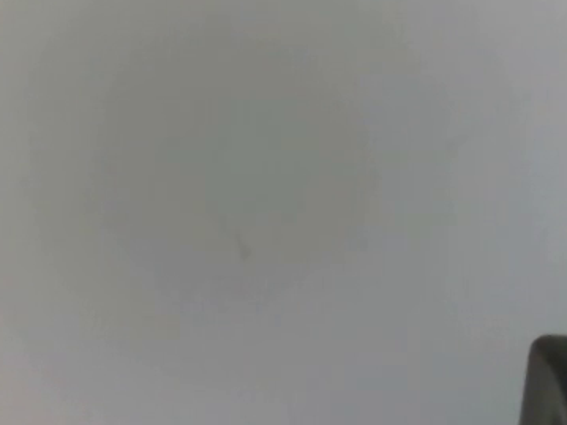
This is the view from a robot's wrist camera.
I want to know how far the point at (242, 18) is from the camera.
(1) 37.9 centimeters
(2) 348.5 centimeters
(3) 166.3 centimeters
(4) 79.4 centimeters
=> 1
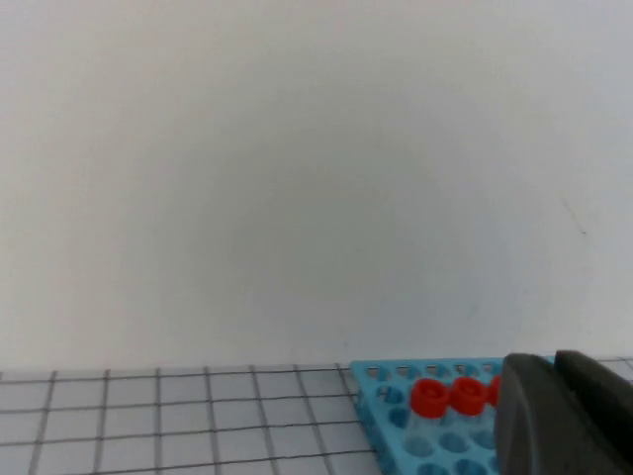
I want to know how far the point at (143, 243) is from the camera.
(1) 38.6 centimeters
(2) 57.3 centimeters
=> 2
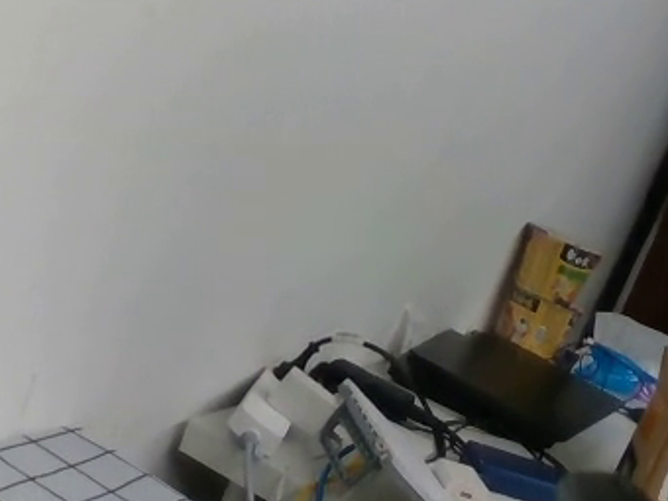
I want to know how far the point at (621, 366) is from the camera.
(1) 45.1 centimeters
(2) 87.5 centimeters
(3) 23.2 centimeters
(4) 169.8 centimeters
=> 4
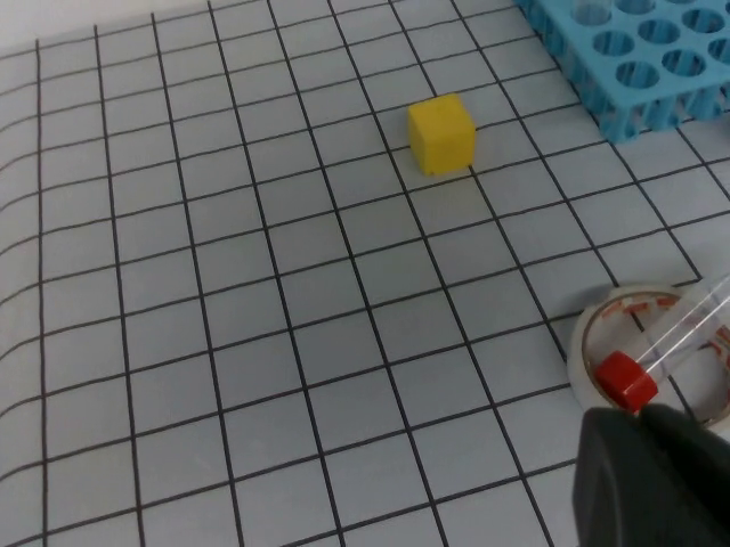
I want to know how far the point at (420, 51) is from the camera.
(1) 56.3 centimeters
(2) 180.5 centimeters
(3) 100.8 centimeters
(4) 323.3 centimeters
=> 1
